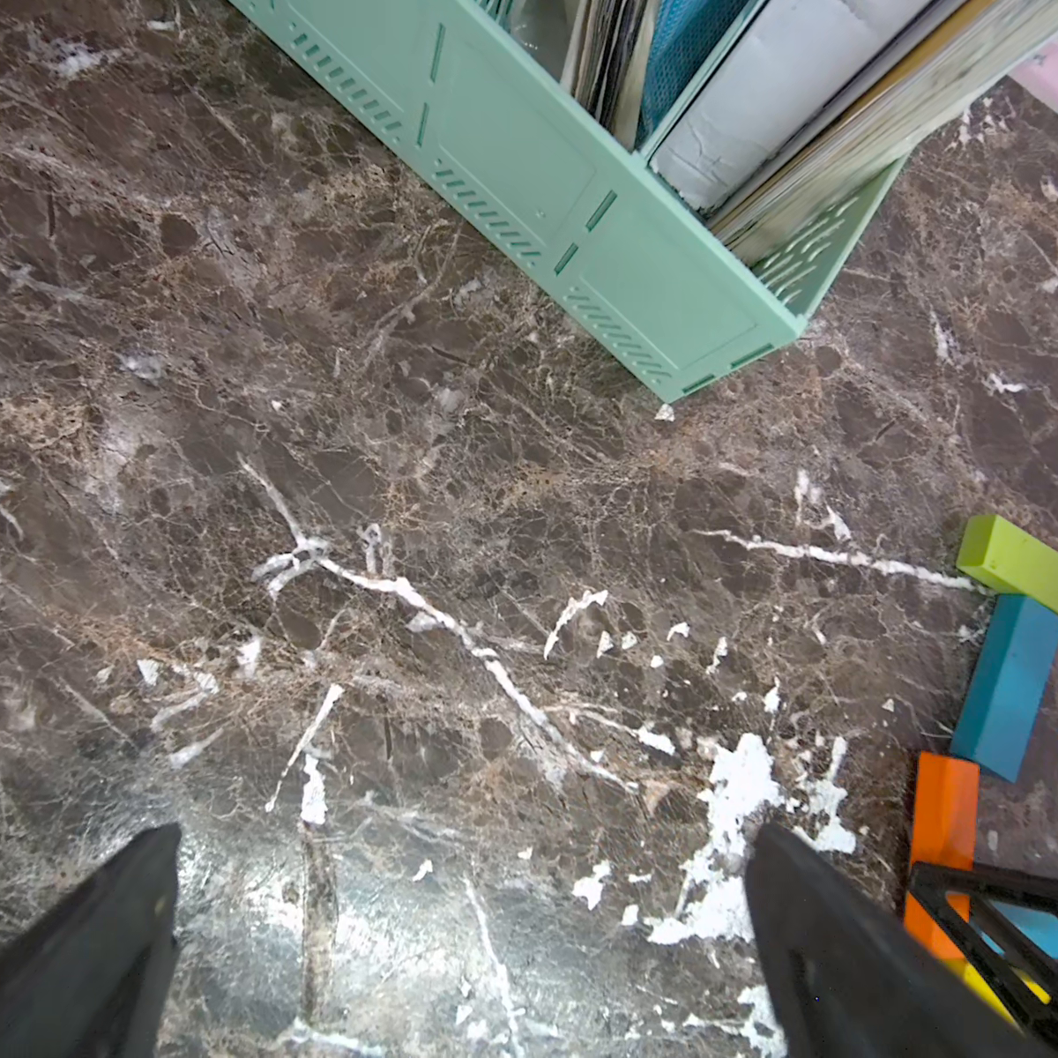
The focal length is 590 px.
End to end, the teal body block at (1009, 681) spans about 0.089 m.
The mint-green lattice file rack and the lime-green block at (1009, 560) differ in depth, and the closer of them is the mint-green lattice file rack.
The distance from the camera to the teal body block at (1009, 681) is 0.313 m.
